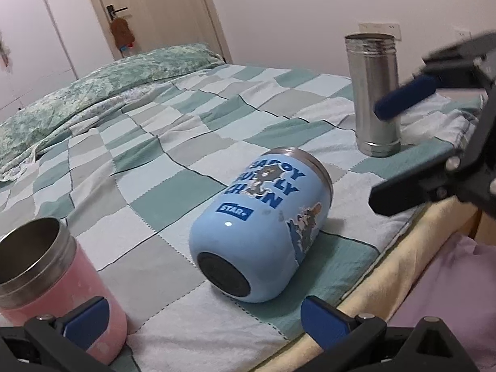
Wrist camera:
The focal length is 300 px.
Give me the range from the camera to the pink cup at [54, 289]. The pink cup at [54, 289] sits about 168 mm away.
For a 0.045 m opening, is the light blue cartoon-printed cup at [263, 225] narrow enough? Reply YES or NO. NO
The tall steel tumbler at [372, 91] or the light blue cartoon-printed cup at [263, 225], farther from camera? The more distant is the tall steel tumbler.
